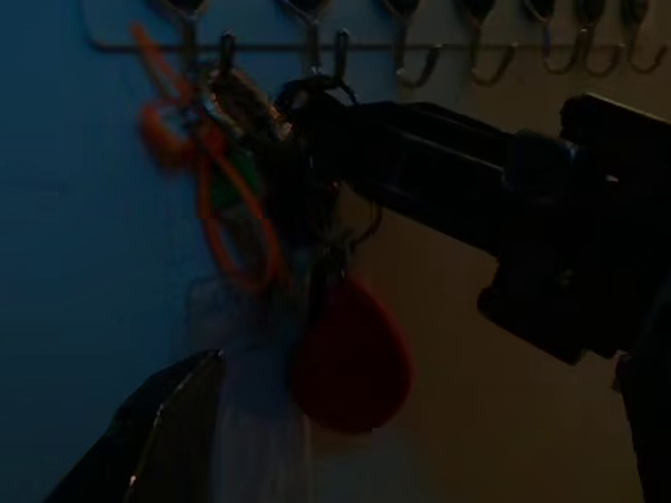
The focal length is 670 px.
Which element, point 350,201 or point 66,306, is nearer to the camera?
point 66,306

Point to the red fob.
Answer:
(348, 355)

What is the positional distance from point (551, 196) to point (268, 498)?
0.121m

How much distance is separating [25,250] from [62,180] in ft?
0.057

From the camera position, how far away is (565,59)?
0.849ft

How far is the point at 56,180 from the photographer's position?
0.492ft

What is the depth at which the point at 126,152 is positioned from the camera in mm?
159

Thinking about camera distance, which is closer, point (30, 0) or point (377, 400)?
point (30, 0)

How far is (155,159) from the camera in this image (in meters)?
0.163

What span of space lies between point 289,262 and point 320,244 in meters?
0.010

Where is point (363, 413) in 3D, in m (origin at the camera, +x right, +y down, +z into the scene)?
(0.009, 0.049, 0.198)

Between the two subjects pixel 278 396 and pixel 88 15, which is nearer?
pixel 88 15

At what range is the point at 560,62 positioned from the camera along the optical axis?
25.7 cm

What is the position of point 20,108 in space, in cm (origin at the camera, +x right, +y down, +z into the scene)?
(-6.5, -2.9, 14.4)

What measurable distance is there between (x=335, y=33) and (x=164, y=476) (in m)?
0.142

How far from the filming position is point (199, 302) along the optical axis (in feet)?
0.571

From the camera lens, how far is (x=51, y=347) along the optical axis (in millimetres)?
152

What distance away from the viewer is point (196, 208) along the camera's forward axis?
0.561 ft
